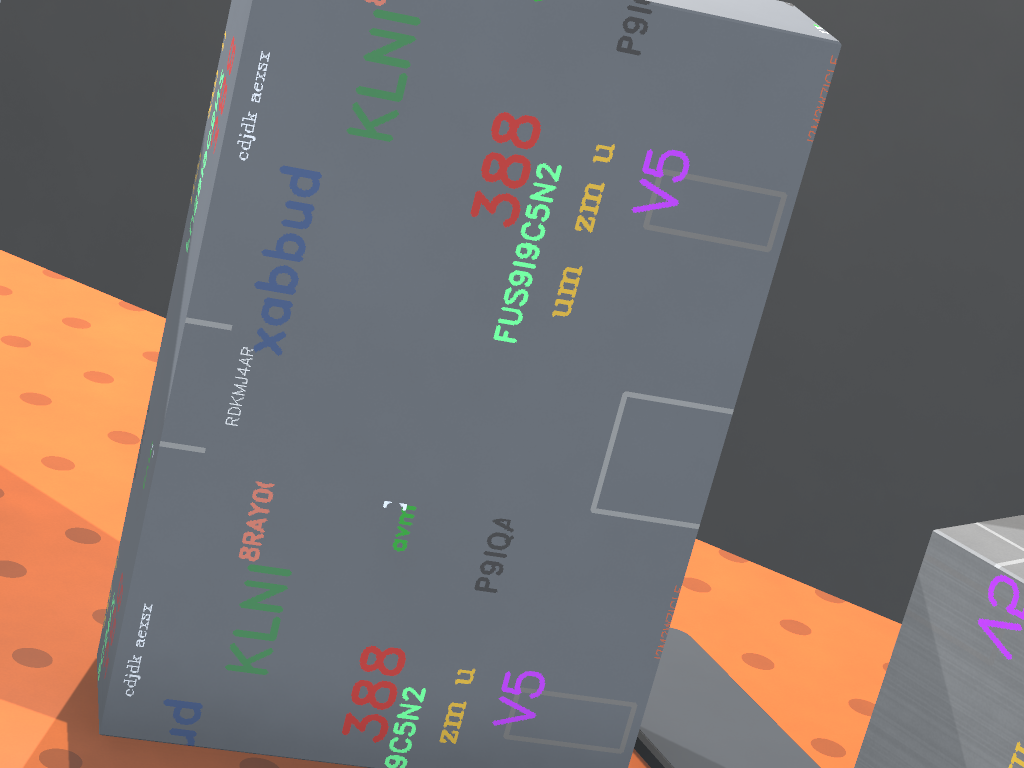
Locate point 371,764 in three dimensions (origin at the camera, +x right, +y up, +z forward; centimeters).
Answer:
(-5.0, -13.5, 83.6)

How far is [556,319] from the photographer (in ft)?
2.573

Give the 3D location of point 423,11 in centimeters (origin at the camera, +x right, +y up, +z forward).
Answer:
(-2.8, 11.7, 73.7)

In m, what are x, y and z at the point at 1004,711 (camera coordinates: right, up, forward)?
(0.149, -0.099, 0.714)

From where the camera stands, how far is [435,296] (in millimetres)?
774

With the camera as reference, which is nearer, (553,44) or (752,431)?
(553,44)

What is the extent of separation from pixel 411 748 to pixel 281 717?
0.049 m

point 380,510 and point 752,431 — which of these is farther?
point 752,431

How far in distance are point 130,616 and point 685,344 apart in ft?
0.686

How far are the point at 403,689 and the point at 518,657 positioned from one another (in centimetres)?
4.2

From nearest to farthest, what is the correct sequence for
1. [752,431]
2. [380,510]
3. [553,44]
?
[553,44] < [380,510] < [752,431]

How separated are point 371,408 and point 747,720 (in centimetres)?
23.5

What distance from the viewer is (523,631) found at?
826mm

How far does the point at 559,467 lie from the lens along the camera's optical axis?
80.5 cm

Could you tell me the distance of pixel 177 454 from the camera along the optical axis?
77.8cm

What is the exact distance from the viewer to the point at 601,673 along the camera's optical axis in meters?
0.838

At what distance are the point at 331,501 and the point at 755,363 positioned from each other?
52.2 centimetres

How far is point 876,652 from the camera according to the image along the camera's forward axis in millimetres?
1041

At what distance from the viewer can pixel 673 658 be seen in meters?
0.964

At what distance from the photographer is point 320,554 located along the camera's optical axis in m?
0.801

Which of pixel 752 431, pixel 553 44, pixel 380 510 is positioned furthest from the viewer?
pixel 752 431

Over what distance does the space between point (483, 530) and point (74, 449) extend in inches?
11.45
